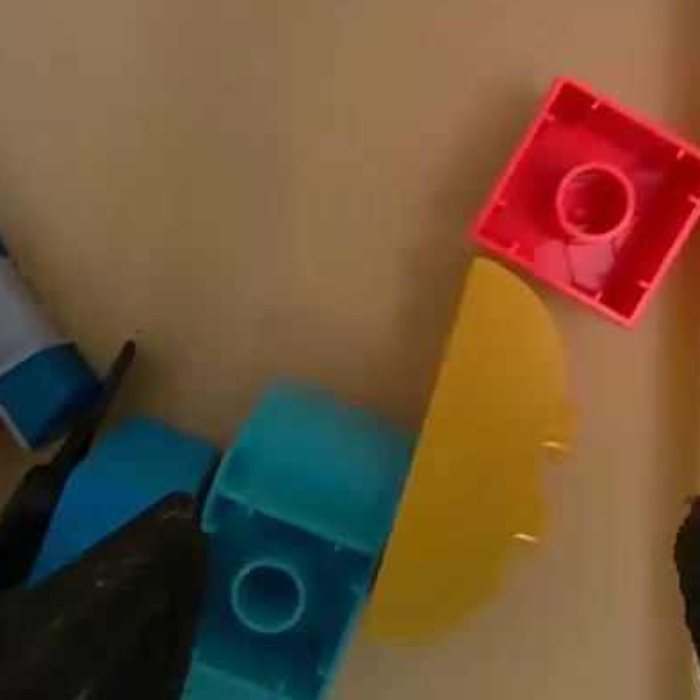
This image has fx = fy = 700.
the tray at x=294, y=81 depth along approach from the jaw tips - 7.4 cm
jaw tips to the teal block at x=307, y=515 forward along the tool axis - 2.0 cm
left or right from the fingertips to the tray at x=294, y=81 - left
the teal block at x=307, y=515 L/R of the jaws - left
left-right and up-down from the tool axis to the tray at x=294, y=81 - left: 2.9 cm and up: 4.8 cm
